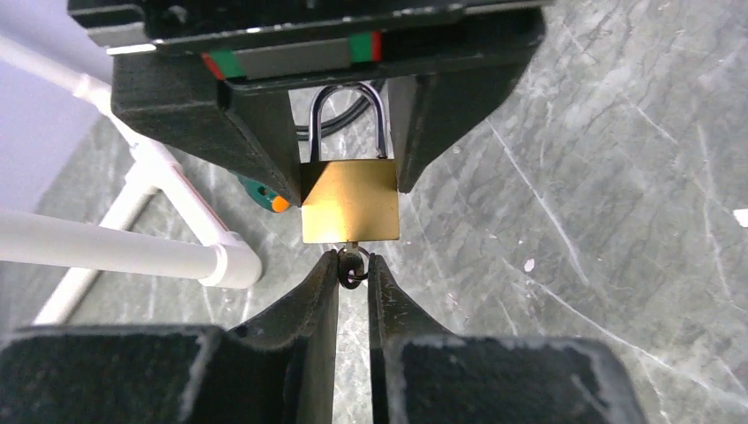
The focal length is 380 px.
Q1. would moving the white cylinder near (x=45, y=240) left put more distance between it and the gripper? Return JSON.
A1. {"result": true}

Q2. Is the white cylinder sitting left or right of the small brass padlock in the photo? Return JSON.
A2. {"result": "left"}

